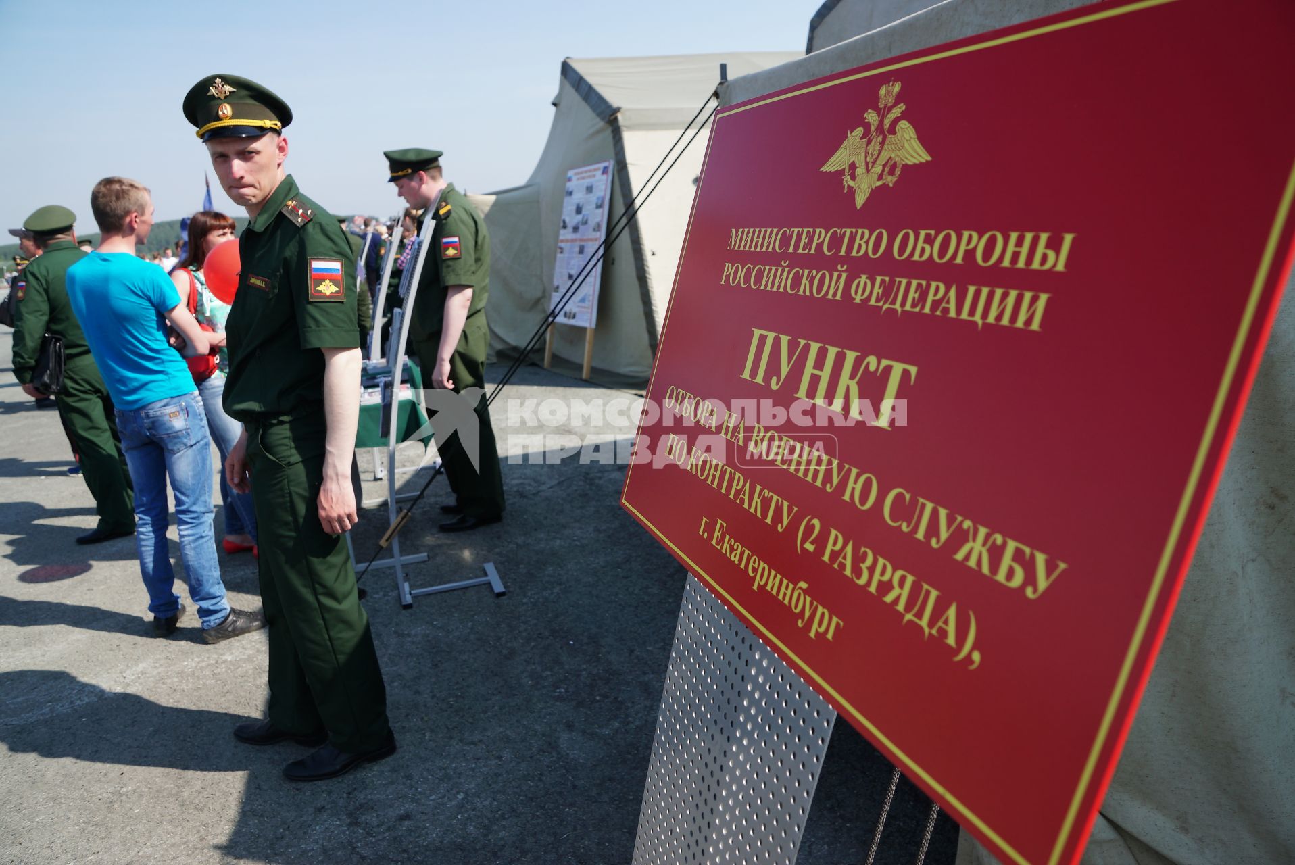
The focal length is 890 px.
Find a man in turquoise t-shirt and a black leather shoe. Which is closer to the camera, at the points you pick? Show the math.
Man in turquoise t-shirt: at (153, 407), depth ≈ 299.4 cm
Black leather shoe: at (336, 761), depth ≈ 249.7 cm
Comparison: 249.7 < 299.4
Closer: black leather shoe
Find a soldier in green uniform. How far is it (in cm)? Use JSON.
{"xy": [292, 438], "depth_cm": 222.6}
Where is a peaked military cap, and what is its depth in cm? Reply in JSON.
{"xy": [234, 108], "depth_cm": 211.9}
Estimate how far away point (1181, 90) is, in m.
1.082
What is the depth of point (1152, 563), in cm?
105.1
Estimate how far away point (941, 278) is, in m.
1.309
